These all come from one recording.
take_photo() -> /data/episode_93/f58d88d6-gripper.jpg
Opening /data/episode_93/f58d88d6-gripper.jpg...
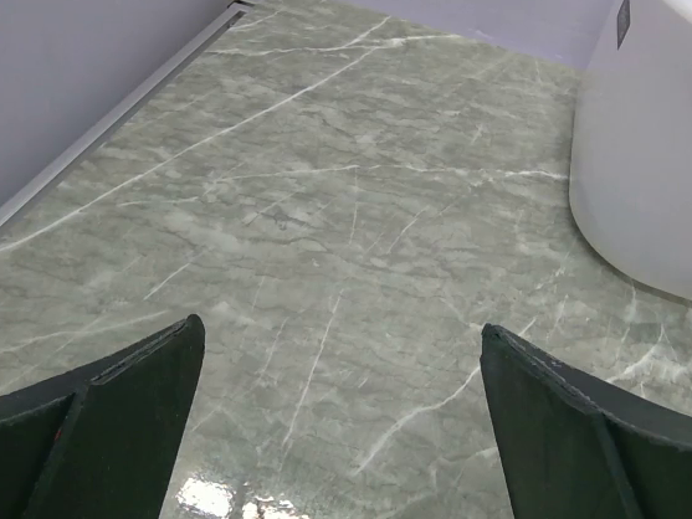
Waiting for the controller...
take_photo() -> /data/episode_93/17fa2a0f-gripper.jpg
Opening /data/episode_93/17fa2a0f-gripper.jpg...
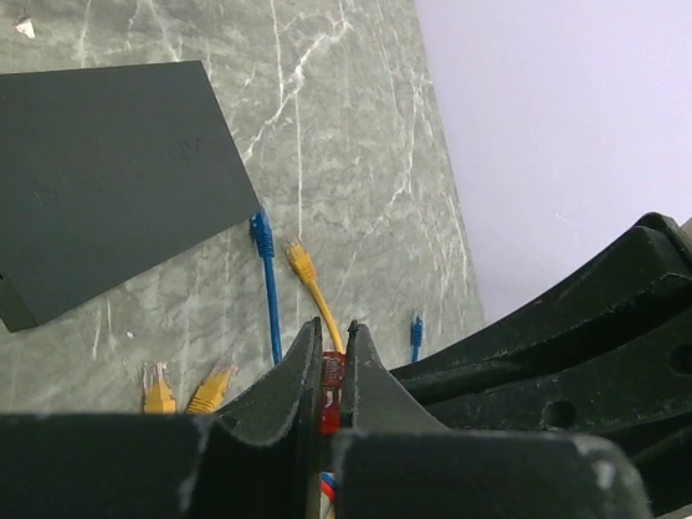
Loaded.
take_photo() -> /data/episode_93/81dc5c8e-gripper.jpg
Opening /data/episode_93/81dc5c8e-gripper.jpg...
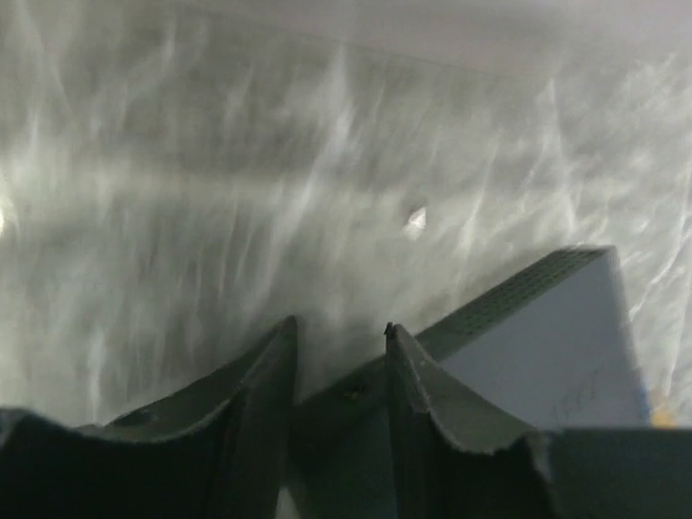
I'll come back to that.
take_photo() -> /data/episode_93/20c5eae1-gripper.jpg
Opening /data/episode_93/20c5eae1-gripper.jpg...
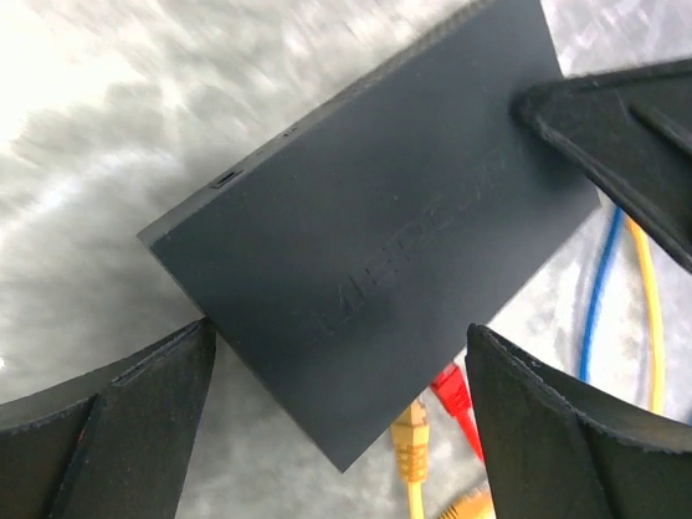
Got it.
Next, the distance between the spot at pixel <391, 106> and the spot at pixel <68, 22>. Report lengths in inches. 3.5
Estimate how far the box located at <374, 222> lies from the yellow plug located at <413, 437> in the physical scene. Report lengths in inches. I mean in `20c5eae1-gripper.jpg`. 3.6
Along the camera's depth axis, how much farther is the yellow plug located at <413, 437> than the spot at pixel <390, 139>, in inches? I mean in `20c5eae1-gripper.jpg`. 1.4
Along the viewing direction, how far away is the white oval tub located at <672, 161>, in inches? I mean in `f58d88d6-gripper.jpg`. 8.8
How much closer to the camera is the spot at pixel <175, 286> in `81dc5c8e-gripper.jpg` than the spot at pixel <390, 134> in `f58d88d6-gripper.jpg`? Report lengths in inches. 8.6
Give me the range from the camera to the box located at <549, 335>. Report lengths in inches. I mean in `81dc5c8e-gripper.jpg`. 6.9
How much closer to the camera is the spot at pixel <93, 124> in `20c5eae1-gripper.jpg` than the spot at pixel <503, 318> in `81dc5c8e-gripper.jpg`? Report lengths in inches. 1.2
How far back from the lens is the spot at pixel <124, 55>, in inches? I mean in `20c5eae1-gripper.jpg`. 5.4
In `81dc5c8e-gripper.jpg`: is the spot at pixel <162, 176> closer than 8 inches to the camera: yes
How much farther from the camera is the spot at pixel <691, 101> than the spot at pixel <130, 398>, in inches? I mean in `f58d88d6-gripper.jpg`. 3.8
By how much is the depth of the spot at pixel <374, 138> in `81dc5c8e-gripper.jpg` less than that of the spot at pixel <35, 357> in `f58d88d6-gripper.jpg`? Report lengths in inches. 2.5
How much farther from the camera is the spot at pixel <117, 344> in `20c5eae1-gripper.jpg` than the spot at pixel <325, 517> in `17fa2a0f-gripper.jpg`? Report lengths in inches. 3.5
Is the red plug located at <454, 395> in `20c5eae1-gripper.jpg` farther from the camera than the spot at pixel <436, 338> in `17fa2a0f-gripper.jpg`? no
